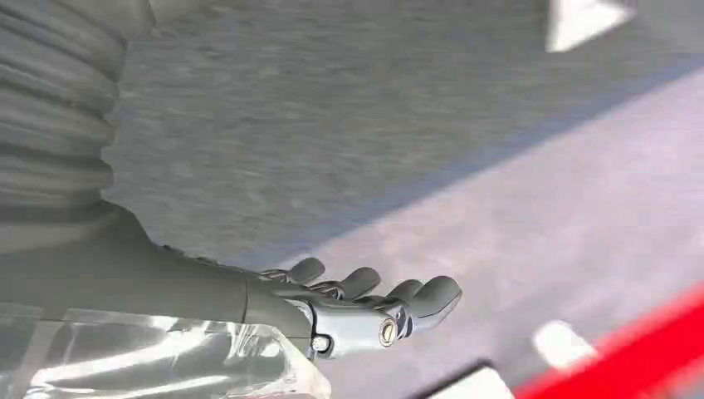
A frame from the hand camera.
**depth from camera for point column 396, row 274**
The camera is 147.6 cm from point column 396, row 274.

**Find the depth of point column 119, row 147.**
About 88.0 cm from the camera.

